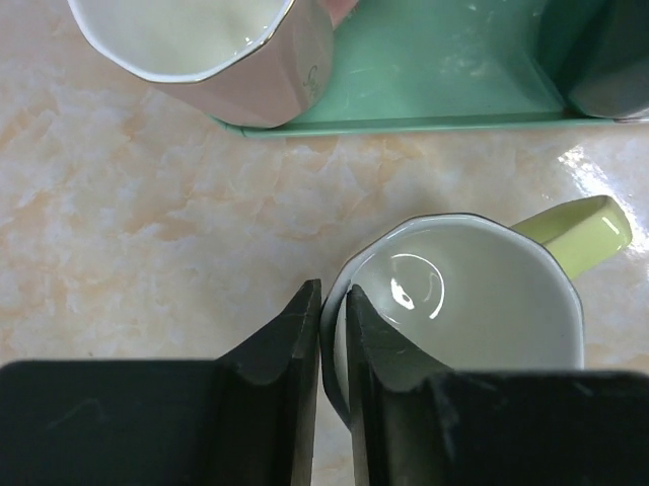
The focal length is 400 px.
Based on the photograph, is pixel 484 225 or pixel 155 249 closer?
pixel 484 225

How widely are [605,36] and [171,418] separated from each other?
0.580ft

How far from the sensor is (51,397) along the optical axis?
0.032 meters

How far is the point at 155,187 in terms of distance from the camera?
256 mm

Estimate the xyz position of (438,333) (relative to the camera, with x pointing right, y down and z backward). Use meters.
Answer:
(0.050, 0.041, -0.182)

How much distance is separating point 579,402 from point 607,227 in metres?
0.123

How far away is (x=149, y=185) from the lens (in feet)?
0.843

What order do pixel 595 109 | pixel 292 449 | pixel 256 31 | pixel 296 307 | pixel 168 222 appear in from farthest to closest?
pixel 168 222 → pixel 256 31 → pixel 595 109 → pixel 296 307 → pixel 292 449

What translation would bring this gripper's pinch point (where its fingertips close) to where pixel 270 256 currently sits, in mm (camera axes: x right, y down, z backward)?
(-38, -11, -98)

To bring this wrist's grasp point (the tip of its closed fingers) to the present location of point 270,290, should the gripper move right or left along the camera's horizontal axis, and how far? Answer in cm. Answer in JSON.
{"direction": "left", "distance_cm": 3.8}

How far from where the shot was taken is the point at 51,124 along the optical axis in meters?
0.265

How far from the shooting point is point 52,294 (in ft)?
0.897

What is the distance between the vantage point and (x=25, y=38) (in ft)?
0.865

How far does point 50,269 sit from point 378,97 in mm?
249

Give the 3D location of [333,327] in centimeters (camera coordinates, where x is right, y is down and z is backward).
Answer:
(0.1, 2.7, -12.7)

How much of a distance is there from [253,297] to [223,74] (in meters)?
0.153

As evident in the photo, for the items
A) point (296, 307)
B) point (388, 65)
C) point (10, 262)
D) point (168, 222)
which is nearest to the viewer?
point (296, 307)

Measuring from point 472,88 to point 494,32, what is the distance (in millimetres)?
32

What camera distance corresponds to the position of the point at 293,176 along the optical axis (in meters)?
0.242

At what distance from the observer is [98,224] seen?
0.264 meters

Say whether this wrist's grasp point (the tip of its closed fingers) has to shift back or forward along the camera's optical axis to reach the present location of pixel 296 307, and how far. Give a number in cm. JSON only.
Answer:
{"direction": "back", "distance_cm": 3.4}

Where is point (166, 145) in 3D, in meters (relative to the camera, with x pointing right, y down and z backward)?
(-0.105, -0.063, -0.253)

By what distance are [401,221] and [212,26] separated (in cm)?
14.1

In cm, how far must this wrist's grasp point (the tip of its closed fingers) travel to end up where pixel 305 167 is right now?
11.3

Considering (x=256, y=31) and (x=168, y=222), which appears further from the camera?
(x=168, y=222)

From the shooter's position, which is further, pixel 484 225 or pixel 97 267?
pixel 97 267

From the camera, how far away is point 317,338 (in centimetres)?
12.8
